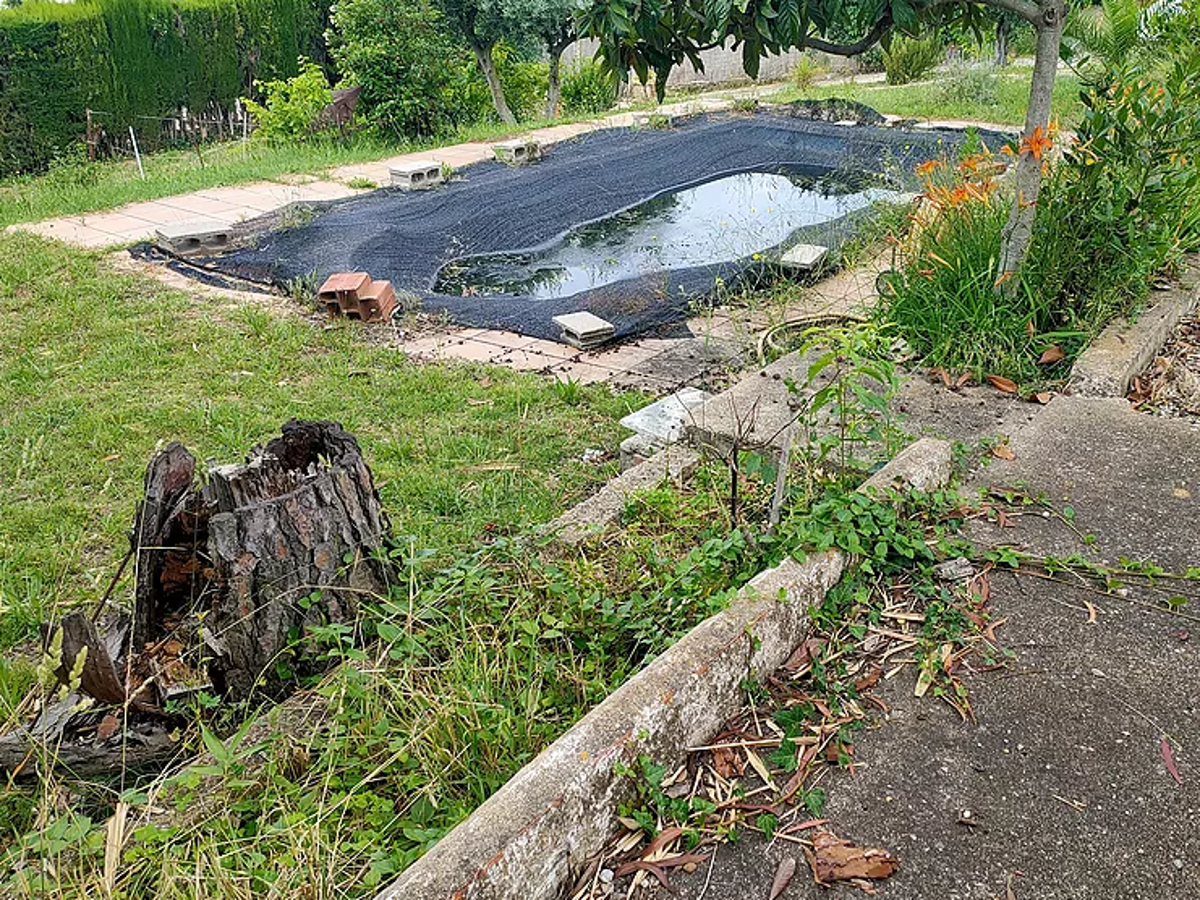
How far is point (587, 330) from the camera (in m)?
5.18
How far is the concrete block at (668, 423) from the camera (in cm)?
382.8
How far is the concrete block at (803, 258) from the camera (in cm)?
598.4
